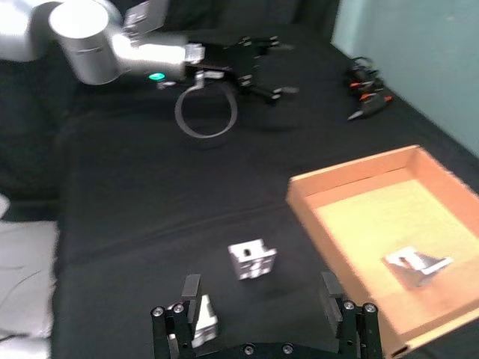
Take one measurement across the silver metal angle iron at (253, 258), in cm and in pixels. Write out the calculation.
Physical size ≈ 4.0 cm
Endpoints: (250, 240), (258, 277)
Size in pixels = √((258 − 250)² + (277 − 240)²) = 38 px
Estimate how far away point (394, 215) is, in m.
0.37
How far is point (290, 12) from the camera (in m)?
0.84
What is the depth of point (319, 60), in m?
0.67
